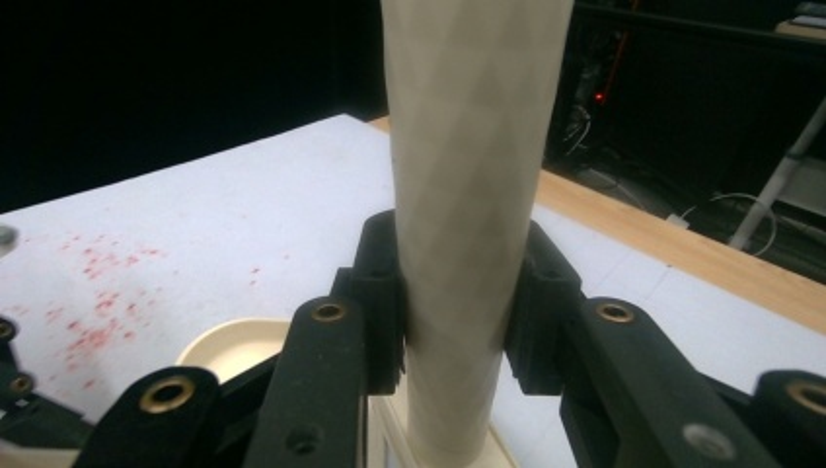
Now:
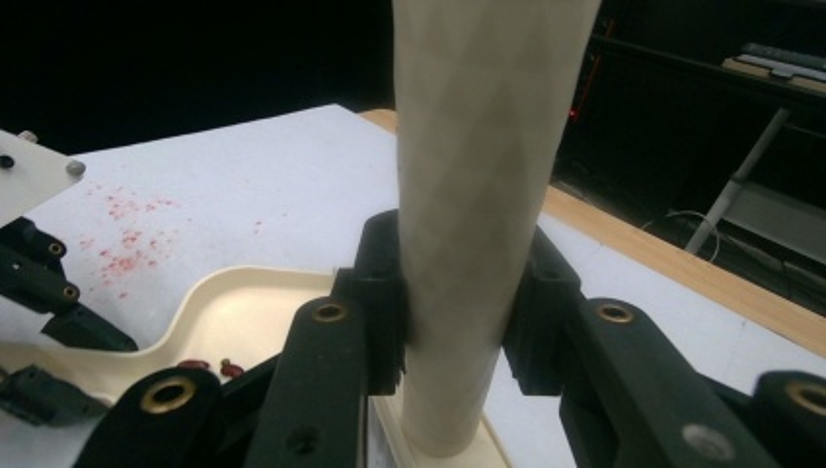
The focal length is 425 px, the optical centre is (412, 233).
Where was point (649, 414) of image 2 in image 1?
on the gripper
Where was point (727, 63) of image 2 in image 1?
[781, 27]
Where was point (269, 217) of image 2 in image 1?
[269, 261]
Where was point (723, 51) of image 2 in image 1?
[772, 15]
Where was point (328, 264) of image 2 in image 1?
hidden
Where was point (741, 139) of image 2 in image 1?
[796, 110]
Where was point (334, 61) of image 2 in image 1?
[345, 63]
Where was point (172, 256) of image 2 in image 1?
[152, 323]
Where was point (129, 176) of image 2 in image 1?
[112, 221]
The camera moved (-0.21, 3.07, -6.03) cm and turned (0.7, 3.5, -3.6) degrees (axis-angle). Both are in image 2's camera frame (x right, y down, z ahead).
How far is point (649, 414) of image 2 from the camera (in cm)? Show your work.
In image 1: it moves with the camera, so can't triangulate
Depth by eye ≈ 5.0 cm
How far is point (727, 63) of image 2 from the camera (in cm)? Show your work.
In image 1: (781, 27)
Lens distortion: small
Without the rotation = (781, 27) rotated by (-0.7, -3.5, 3.6) degrees = (747, 65)
Shift in x = 747 − 727 = 20 px
Pixels from centre = 747 − 412 = 335 px
Depth = (focal length × move right − pixels from centre × move ahead) ÷ shift = (425 × (-0.21) − 335 × (-6.03)) ÷ 20 = (-89.25 − (-2020.05)) ÷ 20 = 1930.8 ÷ 20 = 96.5 cm
